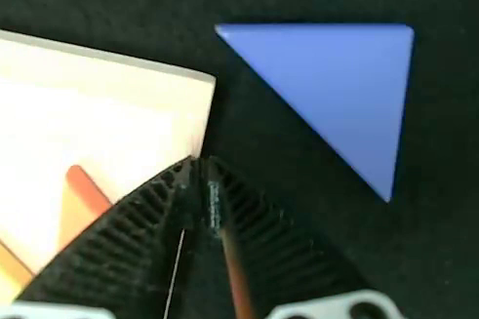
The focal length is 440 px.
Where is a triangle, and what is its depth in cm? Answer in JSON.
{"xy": [339, 74], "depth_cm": 11.8}
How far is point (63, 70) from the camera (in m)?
0.123
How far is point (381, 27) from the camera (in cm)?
11.5
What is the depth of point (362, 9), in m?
0.116
